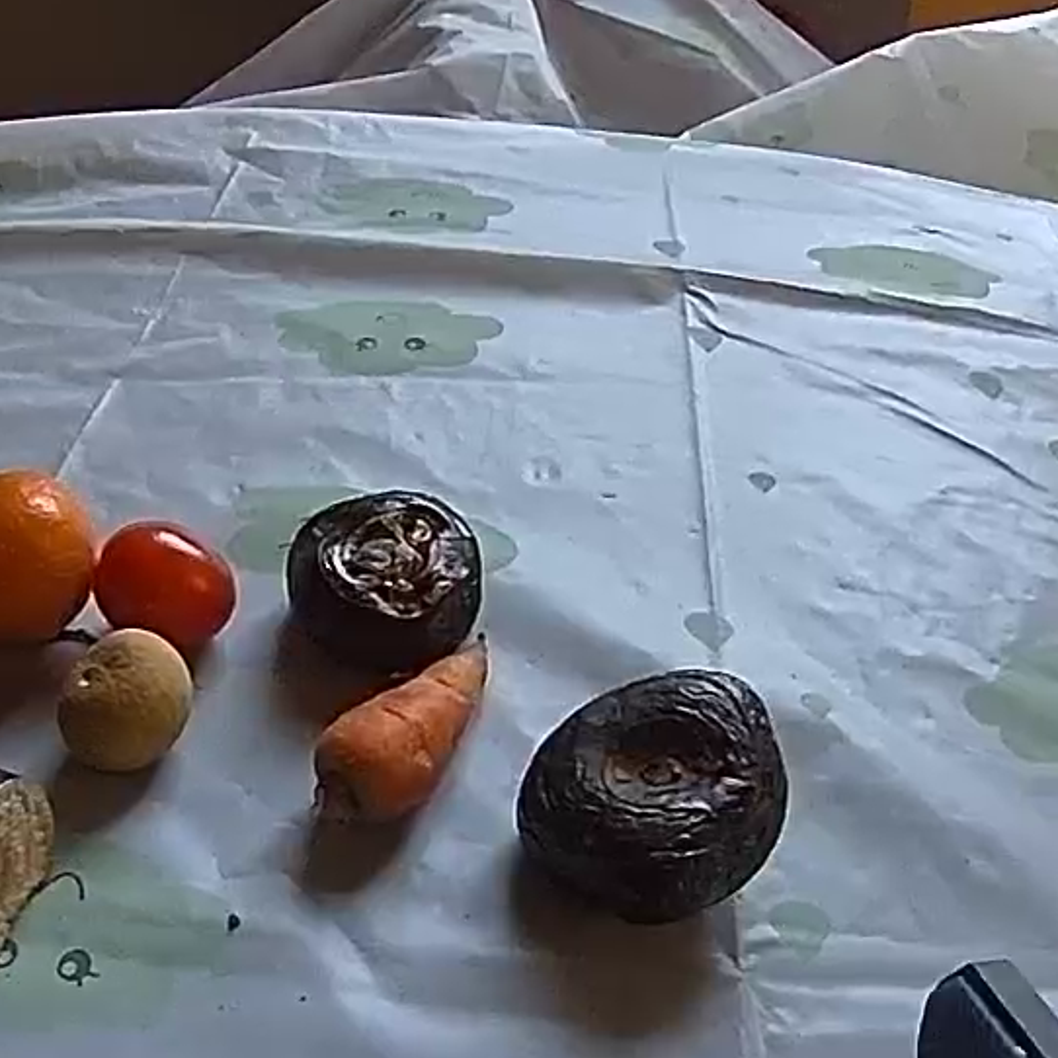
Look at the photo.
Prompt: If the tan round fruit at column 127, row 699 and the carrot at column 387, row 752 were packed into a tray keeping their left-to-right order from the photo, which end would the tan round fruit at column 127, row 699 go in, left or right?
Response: Left

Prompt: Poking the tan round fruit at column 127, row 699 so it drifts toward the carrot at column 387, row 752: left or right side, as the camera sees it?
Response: Left

